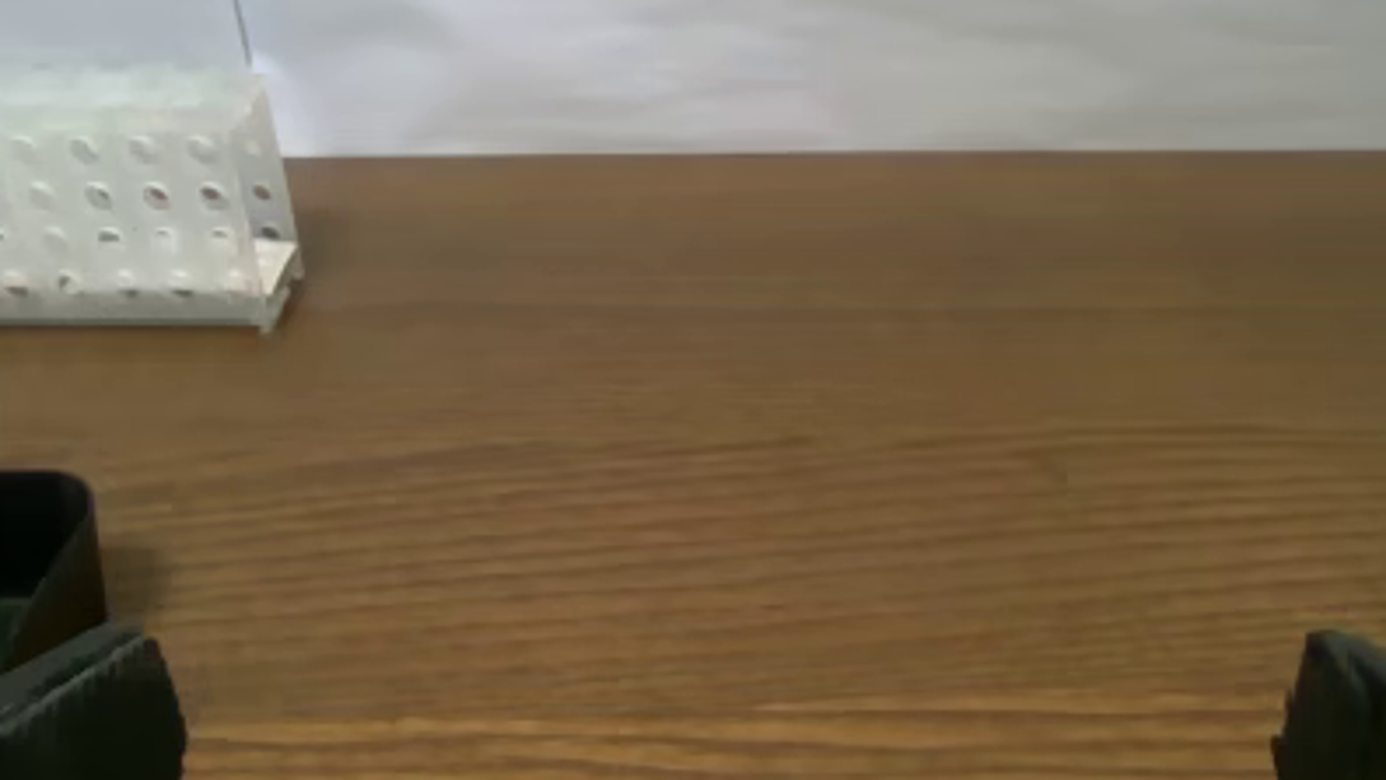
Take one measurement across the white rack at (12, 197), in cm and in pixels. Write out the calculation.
Real span ≈ 9.8 cm
Opposite edges: (26, 71), (26, 323)
Span in the image = 323 − 71 = 252 px
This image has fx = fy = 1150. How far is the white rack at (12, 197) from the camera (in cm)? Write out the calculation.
Depth = focal length × real span ÷ span in the image = 1150 × 9.8 ÷ 252 = 44.7 cm
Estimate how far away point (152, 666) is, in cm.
9.1
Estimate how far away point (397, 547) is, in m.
0.361
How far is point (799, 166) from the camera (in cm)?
62.1
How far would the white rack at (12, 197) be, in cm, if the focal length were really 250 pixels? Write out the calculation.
Depth = focal length × real span ÷ span in the image = 250 × 9.8 ÷ 252 = 9.7 cm
